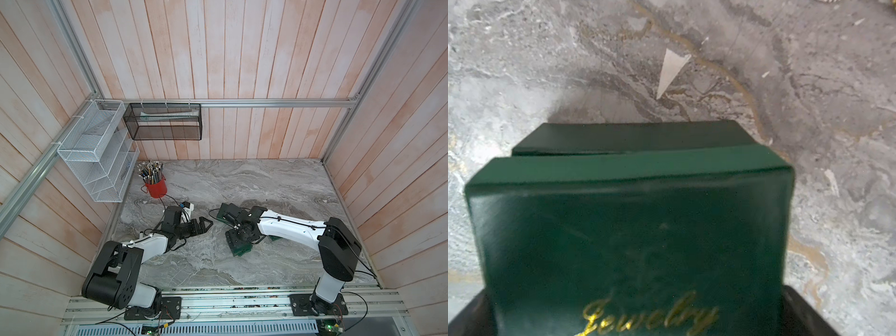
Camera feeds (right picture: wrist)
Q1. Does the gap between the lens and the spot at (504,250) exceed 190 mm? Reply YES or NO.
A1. NO

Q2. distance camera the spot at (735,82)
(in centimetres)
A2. The spot at (735,82) is at a depth of 12.9 cm.

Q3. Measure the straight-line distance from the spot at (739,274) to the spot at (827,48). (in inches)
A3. The actual distance between the spot at (739,274) and the spot at (827,48) is close to 3.5 in.

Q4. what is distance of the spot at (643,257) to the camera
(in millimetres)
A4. The depth of the spot at (643,257) is 87 mm.

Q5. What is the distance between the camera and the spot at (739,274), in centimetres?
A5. In this image, the depth of the spot at (739,274) is roughly 9.3 cm.

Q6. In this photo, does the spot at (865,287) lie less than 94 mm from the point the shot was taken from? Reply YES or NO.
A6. NO

